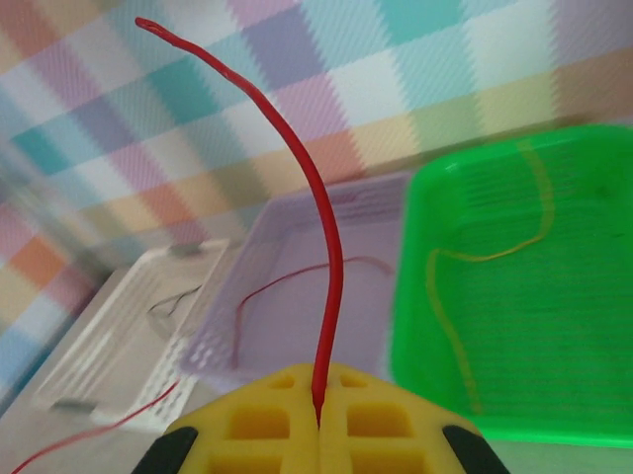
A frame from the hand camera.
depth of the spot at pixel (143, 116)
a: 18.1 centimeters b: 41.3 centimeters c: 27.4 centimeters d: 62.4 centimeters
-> d: 62.4 centimeters
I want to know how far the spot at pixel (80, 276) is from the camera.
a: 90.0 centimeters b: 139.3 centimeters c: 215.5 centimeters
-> a: 90.0 centimeters
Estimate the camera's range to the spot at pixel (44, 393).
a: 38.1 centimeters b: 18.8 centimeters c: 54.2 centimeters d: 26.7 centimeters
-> c: 54.2 centimeters
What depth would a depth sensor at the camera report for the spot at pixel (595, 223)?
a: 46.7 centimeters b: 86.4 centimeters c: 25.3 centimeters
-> a: 46.7 centimeters
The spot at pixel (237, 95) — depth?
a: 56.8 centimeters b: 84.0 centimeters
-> a: 56.8 centimeters
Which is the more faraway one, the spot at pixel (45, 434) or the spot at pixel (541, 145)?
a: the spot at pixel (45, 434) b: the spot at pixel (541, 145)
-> a: the spot at pixel (45, 434)
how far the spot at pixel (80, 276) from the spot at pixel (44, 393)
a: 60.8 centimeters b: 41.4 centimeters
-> b: 41.4 centimeters
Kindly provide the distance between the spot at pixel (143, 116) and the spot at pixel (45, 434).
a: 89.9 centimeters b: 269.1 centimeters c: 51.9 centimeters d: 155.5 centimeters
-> c: 51.9 centimeters
